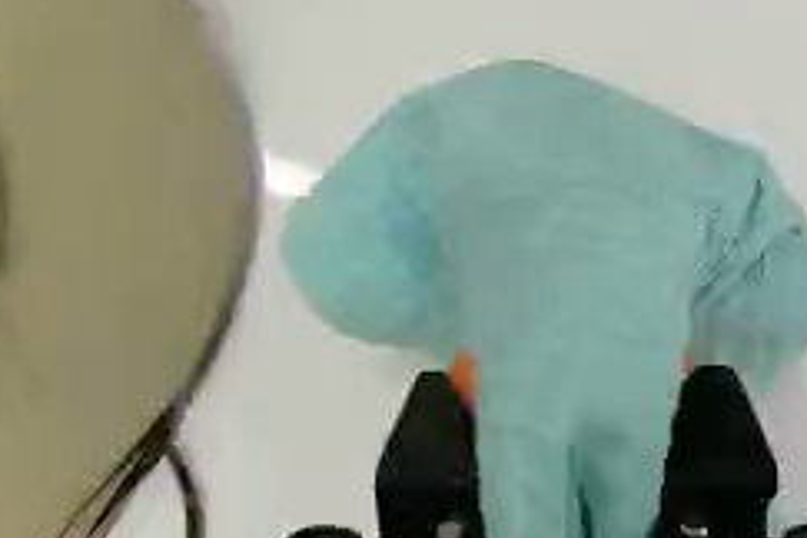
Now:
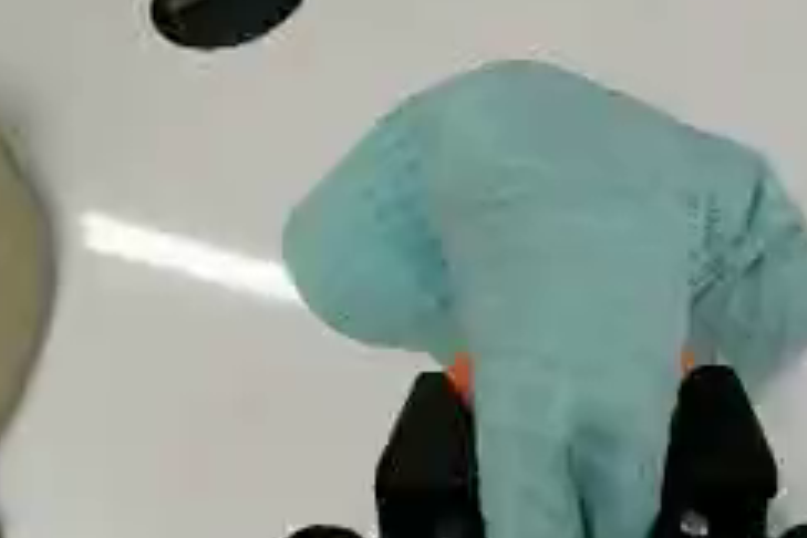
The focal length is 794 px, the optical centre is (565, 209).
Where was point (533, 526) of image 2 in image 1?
moved
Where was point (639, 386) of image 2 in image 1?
moved
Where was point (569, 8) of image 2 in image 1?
out of view
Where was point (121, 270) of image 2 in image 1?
hidden
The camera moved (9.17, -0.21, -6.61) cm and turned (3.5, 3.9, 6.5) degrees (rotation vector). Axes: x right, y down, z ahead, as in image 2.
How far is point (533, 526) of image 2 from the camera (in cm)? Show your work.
In image 1: it moved, so can't triangulate
Depth by eye ≈ 12.3 cm
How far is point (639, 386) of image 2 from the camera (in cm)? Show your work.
In image 1: it moved, so can't triangulate
Depth by eye ≈ 13.5 cm
